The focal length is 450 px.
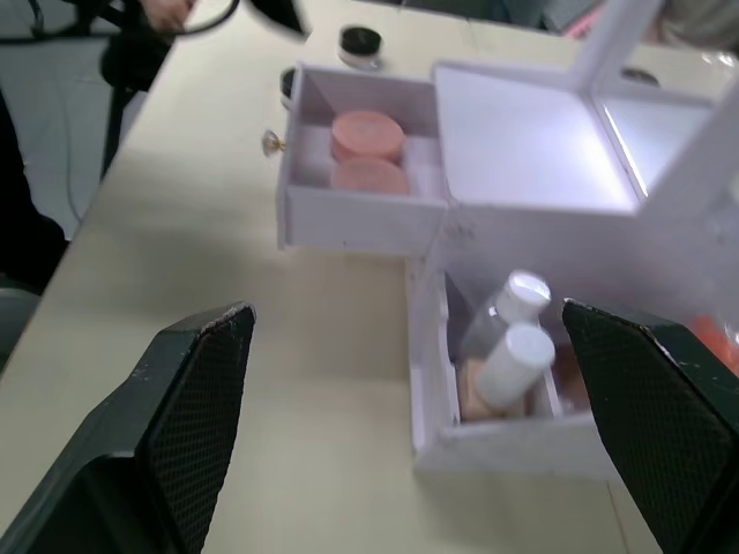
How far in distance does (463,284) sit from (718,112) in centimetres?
16.1

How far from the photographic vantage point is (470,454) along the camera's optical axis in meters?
0.251

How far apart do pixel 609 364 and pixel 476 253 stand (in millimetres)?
200

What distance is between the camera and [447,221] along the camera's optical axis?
0.862 ft

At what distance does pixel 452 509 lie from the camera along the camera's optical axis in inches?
10.60

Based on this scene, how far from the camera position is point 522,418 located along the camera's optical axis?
227mm

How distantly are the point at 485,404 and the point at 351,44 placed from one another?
47.6 cm

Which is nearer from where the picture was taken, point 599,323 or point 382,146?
point 599,323

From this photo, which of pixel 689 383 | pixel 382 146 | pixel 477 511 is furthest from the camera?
pixel 382 146

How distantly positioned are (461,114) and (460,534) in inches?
10.51

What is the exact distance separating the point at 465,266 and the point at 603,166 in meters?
0.113

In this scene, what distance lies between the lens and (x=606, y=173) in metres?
0.291

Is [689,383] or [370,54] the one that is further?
[370,54]

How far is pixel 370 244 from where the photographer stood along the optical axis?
0.957 feet

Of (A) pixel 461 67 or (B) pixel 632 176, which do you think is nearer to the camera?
(B) pixel 632 176

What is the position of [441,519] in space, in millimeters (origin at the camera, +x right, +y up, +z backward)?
(41, -145, -265)

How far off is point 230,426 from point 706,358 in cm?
8.0

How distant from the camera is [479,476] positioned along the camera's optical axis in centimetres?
28.3

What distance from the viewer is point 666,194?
0.247 m

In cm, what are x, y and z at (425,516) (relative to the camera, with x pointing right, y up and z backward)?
(3.1, -14.3, -26.5)

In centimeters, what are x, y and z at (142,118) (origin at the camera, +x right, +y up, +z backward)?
(-22.5, 15.2, -43.7)

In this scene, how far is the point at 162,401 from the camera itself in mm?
60

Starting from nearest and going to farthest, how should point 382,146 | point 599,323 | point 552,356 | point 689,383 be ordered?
point 689,383 < point 599,323 < point 552,356 < point 382,146
